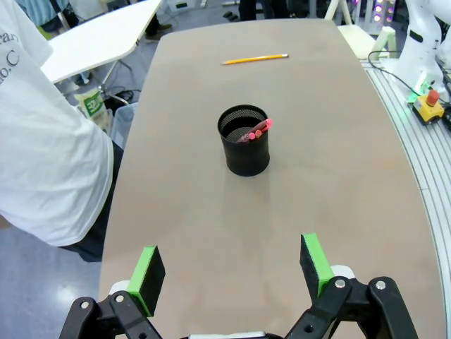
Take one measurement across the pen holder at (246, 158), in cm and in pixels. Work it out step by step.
True size ≈ 12.4 cm
Edges: (241, 105), (245, 176)
Size in pixels = √((245 − 241)² + (176 − 105)²) = 71 px
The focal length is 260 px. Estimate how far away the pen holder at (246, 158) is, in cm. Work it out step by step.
Distance = focal length × true size ÷ size in pixels = 260 × 12.4 ÷ 71 = 45.4 cm
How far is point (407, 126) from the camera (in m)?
0.618
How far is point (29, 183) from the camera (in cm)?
42.4
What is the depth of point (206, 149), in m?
0.509
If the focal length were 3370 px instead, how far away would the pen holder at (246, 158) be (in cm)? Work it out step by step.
Distance = focal length × true size ÷ size in pixels = 3370 × 12.4 ÷ 71 = 588.6 cm
